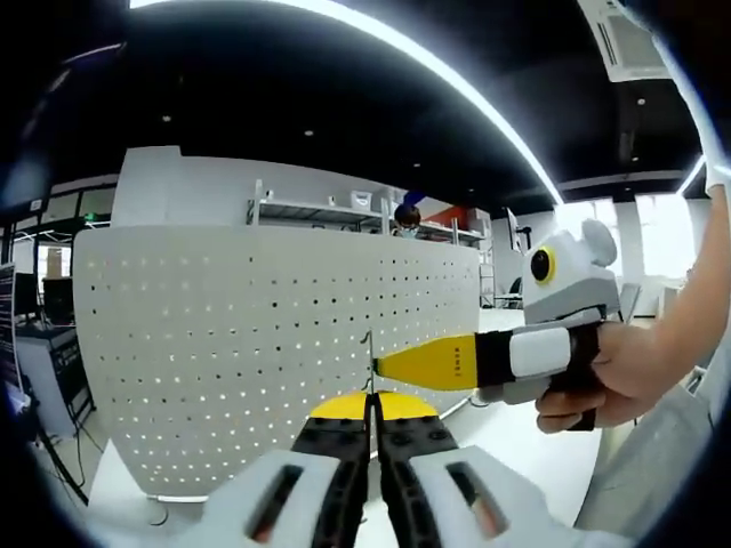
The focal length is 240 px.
Operator: What's the range from the camera to the point at <495, 200>?
Robot: 4428 millimeters
Operator: From the camera's point of view, is the point at <305, 399> or the point at <449, 236> farther away?
Robot: The point at <449, 236>
Operator: Which one is closer up, the point at <363, 380> or the point at <222, 298>?
Robot: The point at <222, 298>
Operator: Which is closer to where the photo was taken from, the point at <392, 86> or the point at <239, 327>?
Robot: The point at <239, 327>
